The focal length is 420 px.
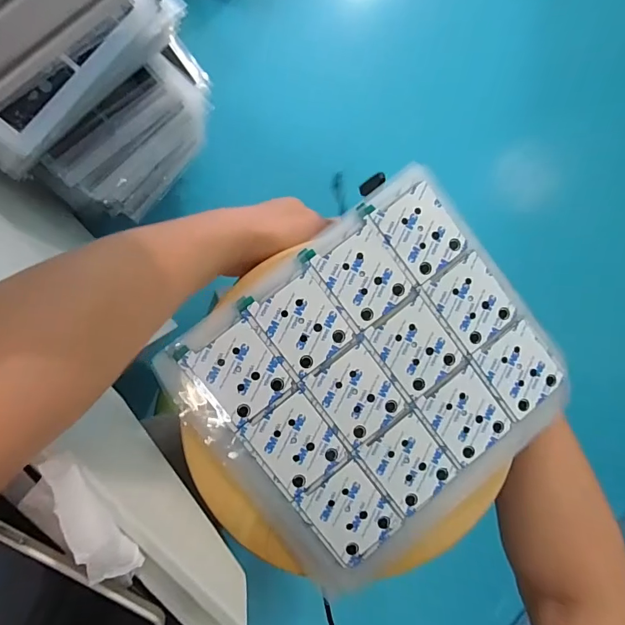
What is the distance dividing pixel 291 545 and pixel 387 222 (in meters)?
0.268

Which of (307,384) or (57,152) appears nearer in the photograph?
(307,384)

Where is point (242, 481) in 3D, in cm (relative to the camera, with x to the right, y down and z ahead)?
(-5.5, 13.2, 33.3)

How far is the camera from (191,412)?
0.327 metres

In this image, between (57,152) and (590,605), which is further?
(57,152)

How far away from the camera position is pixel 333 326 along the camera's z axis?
0.329 meters

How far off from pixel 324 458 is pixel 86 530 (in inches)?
6.61

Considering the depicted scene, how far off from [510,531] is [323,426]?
9.18 inches

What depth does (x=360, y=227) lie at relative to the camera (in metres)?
0.332

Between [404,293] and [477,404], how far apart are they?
0.108m

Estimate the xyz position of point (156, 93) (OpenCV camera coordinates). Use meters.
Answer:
(-0.216, -0.304, 0.571)

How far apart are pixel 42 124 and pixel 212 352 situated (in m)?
0.316

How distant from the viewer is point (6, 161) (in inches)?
19.83

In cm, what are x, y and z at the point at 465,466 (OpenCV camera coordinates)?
(12.5, 12.5, 35.0)

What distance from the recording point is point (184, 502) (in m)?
0.326

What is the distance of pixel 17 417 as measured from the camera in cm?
16.7

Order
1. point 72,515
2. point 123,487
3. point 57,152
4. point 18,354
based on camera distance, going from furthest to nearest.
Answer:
1. point 57,152
2. point 123,487
3. point 72,515
4. point 18,354

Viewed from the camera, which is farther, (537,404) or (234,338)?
(537,404)

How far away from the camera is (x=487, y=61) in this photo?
1.893 metres

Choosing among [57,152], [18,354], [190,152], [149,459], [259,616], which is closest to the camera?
[18,354]

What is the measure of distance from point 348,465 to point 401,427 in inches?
2.03

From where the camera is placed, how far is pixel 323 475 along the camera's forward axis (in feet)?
1.094

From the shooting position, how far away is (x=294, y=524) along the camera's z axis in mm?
337
